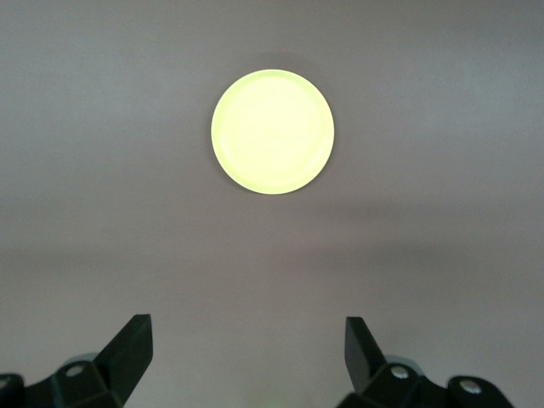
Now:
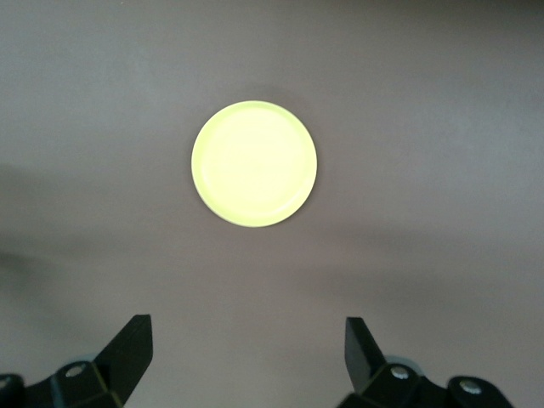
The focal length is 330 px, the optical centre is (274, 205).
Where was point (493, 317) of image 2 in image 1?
[514, 249]
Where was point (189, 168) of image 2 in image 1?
[208, 143]
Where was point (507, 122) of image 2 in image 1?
[511, 60]
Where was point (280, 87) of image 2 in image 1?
[288, 54]
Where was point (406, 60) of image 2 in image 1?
[408, 11]
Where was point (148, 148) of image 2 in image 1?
[166, 131]
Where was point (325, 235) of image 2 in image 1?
[348, 193]
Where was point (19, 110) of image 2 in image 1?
[32, 110]
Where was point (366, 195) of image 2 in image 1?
[383, 148]
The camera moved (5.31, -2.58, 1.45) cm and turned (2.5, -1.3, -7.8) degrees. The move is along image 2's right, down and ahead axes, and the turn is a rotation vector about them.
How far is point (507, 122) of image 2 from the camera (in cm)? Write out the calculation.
Same point in image 1: (511, 60)
Lens distortion: small
Without the rotation = (511, 60) rotated by (-2.5, 1.3, 7.8) degrees = (535, 108)
Shift in x = 535 - 507 = 28 px
Pixels from centre = 535 - 274 = 261 px
Depth = (focal length × move right - pixels from centre × move ahead) / shift = (330 × 5.31 - 261 × 1.45) / 28 = (1752.3 - 378.45) / 28 = 1373.85 / 28 = 49.1 cm
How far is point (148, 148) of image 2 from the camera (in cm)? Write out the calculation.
Same point in image 1: (166, 131)
Lens distortion: small
Without the rotation = (166, 131) rotated by (-2.5, 1.3, 7.8) degrees = (185, 133)
Shift in x = 185 - 148 = 37 px
Pixels from centre = 185 - 274 = -89 px
Depth = (focal length × move right - pixels from centre × move ahead) / shift = (330 × 5.31 - (-89) × 1.45) / 37 = (1752.3 - (-129.05)) / 37 = 1881.35 / 37 = 50.8 cm
